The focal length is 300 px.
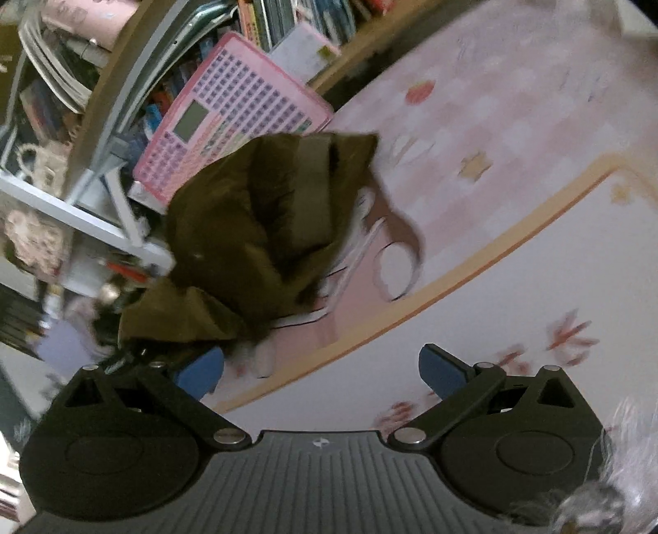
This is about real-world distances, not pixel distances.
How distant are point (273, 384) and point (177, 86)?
1.542 ft

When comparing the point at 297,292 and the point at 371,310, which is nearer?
the point at 371,310

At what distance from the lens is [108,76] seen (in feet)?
0.957

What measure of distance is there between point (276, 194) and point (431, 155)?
138mm

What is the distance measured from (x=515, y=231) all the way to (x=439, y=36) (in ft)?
0.997

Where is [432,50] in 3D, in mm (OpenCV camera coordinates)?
(139, -270, 280)

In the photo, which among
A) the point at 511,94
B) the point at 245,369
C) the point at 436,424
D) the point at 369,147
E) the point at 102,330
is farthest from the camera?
the point at 102,330

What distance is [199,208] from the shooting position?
26.2 centimetres

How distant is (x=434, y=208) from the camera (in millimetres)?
208

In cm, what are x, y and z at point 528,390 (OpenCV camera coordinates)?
(5.6, 3.1, 6.3)

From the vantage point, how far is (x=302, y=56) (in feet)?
1.191

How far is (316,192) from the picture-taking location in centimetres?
26.3

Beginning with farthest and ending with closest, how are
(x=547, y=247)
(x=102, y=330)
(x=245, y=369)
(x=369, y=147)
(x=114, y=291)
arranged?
(x=114, y=291)
(x=102, y=330)
(x=245, y=369)
(x=369, y=147)
(x=547, y=247)

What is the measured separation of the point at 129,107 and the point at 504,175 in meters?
0.525

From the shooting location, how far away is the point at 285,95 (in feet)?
1.216

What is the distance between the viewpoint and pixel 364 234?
0.253 meters

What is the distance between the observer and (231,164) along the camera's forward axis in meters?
0.264

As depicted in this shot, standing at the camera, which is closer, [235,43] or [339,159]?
[339,159]

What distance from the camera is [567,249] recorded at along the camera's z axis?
12.5 centimetres

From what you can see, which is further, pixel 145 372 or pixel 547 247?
pixel 547 247

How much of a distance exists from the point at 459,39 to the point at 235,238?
33.9 centimetres

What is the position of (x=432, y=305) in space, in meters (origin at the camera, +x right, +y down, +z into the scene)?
(0.071, 0.021, 0.182)

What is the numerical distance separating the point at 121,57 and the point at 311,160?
1.138ft
